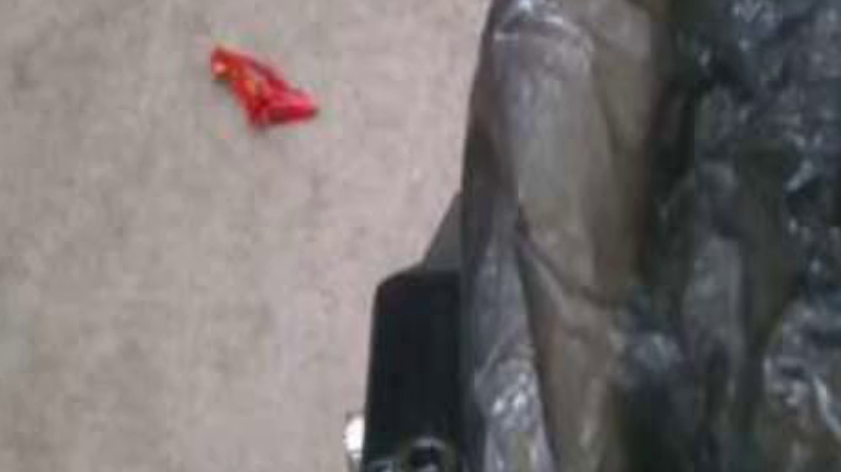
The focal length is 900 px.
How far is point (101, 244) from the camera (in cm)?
60.0
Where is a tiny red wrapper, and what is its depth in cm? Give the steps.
Location: (261, 90)
Endpoints: (209, 57), (300, 124)
Size in the image = √((300 - 209)² + (124 - 57)²) = 113 px
True size ≈ 8.1 cm
Depth = focal length × true size / size in the image = 900 × 8.1 / 113 = 64.5 cm
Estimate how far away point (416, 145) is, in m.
0.643
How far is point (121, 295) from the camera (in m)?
0.583
